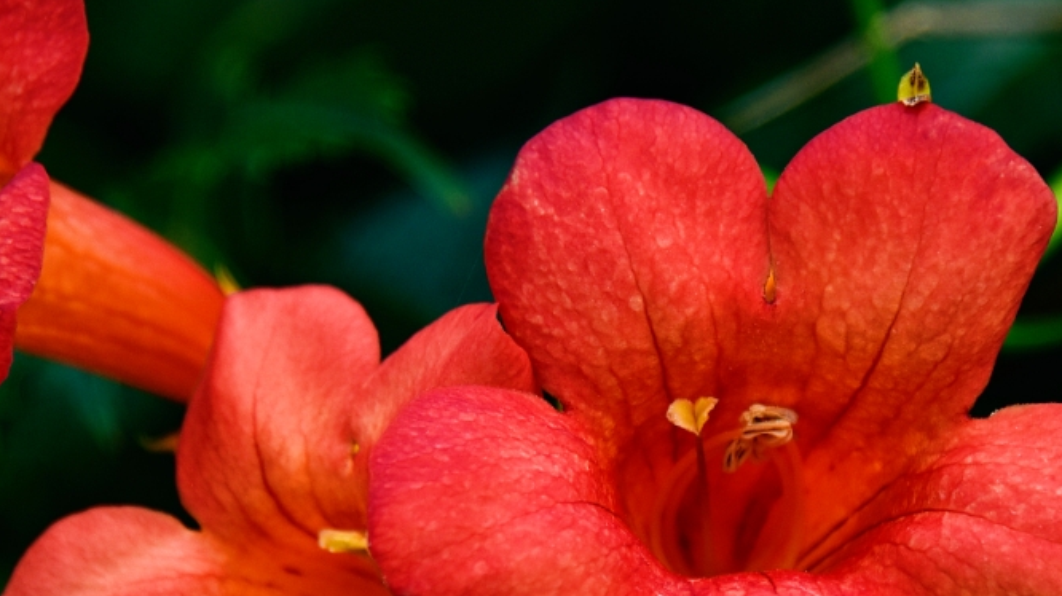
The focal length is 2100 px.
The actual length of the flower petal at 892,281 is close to 3 centimeters.
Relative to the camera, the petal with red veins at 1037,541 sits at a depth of 14 centimeters.
